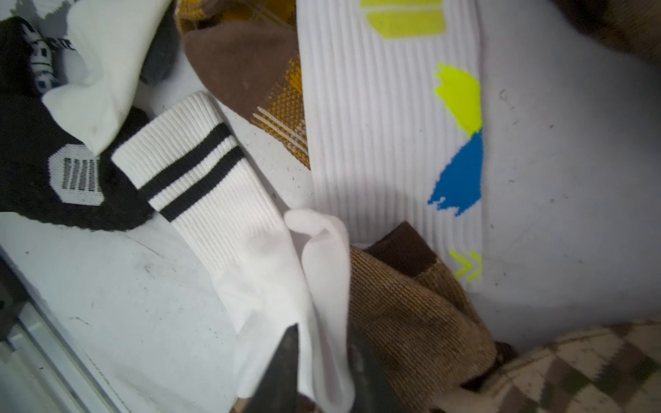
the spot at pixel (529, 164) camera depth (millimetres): 119
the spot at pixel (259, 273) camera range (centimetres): 13.2
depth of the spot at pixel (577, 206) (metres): 0.115
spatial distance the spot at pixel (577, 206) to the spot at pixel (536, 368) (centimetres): 7.6
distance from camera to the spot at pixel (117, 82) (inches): 5.6
